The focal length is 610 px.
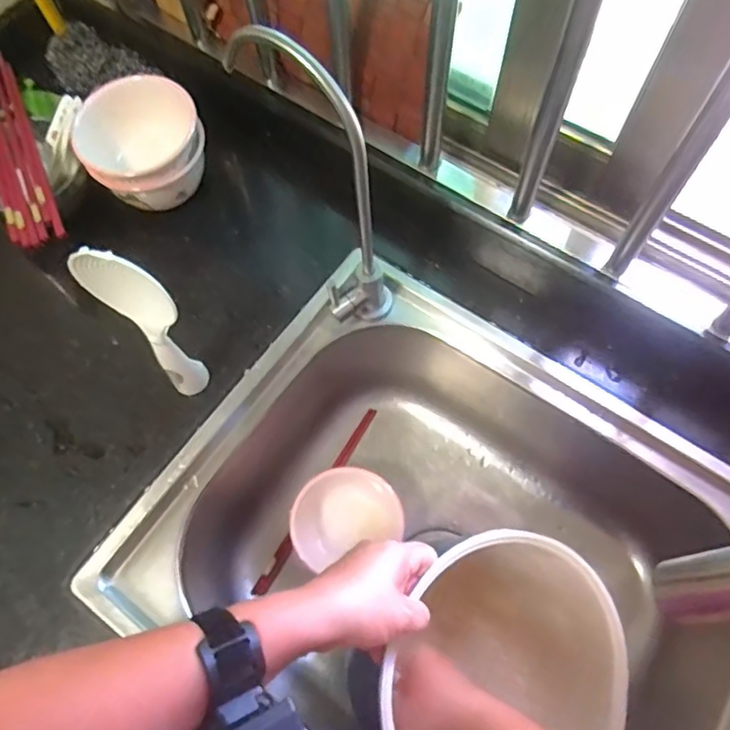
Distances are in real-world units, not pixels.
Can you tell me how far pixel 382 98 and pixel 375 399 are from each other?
33.0 cm

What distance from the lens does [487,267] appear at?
57.6cm

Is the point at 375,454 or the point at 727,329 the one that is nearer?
the point at 727,329

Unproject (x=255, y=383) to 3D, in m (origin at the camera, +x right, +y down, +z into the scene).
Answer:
(-0.101, 0.017, 0.563)

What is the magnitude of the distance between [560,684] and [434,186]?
1.564 feet

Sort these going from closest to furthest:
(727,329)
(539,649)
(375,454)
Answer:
(727,329) < (539,649) < (375,454)

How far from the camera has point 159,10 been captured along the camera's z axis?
2.176ft

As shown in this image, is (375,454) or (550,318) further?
(375,454)

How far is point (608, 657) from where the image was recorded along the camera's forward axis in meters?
0.529

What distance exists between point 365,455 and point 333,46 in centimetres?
42.9

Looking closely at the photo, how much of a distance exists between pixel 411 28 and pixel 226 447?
40.1cm

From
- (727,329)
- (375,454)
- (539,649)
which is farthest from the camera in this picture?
(375,454)

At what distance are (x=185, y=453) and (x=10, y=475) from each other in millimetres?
151

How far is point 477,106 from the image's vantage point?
0.583m

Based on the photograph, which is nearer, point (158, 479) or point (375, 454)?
point (158, 479)

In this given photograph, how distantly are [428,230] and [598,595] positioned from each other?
0.370 meters

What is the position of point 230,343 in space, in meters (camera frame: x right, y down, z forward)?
(-0.126, -0.020, 0.573)

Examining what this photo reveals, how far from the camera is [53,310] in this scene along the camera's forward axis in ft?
1.964

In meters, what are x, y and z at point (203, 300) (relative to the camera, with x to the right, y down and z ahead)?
(-0.155, -0.062, 0.584)

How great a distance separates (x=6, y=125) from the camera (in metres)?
0.611

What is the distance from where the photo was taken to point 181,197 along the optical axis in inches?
23.79

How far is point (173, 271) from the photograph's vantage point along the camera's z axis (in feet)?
1.940

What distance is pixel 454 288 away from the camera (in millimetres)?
598
